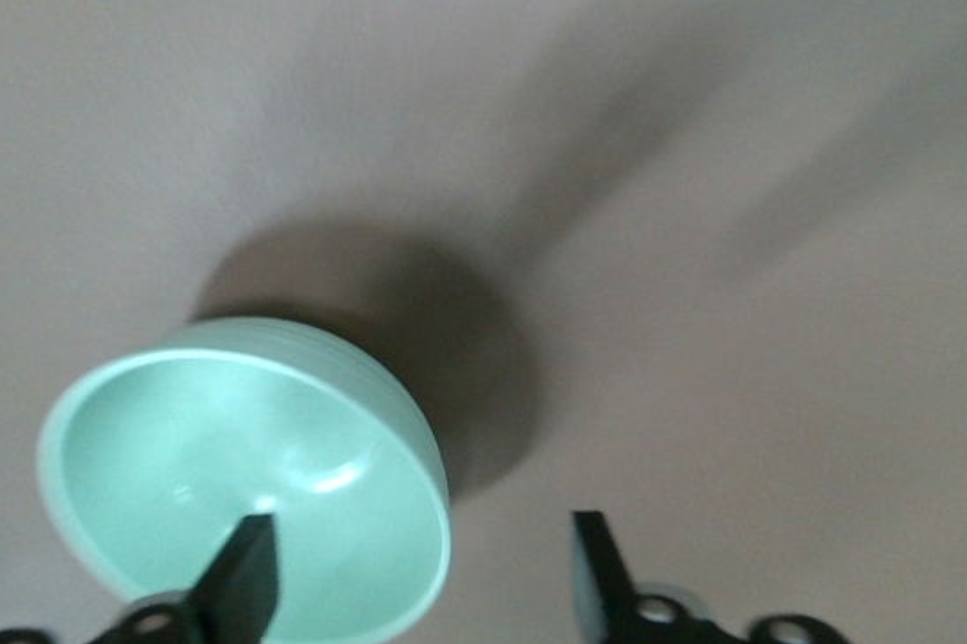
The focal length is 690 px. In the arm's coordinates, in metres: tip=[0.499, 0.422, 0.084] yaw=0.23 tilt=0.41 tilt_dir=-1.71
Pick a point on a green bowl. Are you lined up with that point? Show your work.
Green bowl: pixel (243, 416)
Where the gripper would land: (475, 338)
Gap right in the picture ≈ -0.085 m
Gap up in the picture ≈ -0.033 m
Picture right, in the arm's axes = (cos(yaw), sin(yaw)) = (cos(0.23), sin(0.23)) = (0.974, 0.228)
Picture up, in the arm's axes = (-sin(yaw), cos(yaw)) = (-0.228, 0.974)
Move = gap right · picture right + gap up · picture up = -0.085 · (0.974, 0.228) + (-0.033) · (-0.228, 0.974) = (-0.075, -0.052) m
Target = tip + move = (0.499, 0.422) + (-0.075, -0.052) = (0.424, 0.370) m
Distance to move = √((-0.075)² + (-0.052)²) = 0.091 m
Lined up (within 0.02 m)? 0.091 ≥ 0.02, so no
